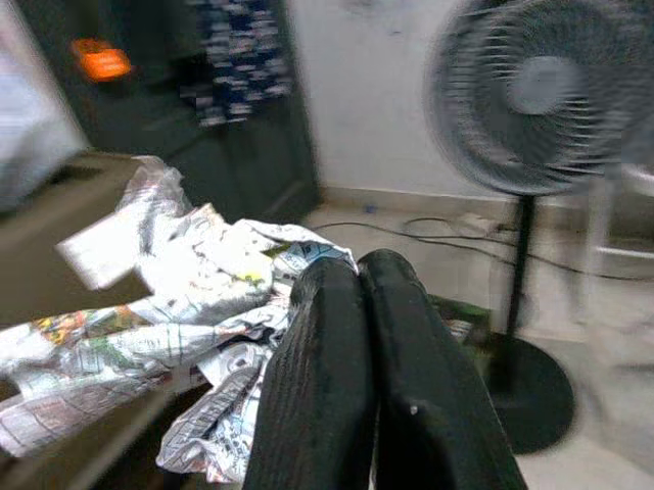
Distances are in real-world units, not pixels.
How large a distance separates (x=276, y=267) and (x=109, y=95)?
90.2cm

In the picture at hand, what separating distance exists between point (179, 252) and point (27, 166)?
0.38 metres

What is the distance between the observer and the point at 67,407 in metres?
0.12

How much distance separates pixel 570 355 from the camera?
91.1cm

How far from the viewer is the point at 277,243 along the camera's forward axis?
0.393 ft

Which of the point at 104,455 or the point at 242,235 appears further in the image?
the point at 104,455

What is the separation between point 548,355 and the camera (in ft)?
2.95

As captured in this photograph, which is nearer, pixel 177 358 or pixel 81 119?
pixel 177 358

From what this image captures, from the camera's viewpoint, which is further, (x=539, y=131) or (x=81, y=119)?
(x=81, y=119)

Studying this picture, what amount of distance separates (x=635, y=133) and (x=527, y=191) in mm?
116

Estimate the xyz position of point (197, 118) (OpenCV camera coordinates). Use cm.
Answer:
(-32.9, -31.5, 104.1)

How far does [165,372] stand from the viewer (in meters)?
0.11

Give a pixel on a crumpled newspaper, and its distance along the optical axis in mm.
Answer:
[175,306], 114 mm

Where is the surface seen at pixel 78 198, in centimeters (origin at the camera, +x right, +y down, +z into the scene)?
(-21.5, -3.9, 35.5)

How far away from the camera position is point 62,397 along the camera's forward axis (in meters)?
0.12

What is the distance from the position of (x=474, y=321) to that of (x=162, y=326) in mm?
822

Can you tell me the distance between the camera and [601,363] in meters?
0.89

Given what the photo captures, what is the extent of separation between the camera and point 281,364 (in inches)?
2.65
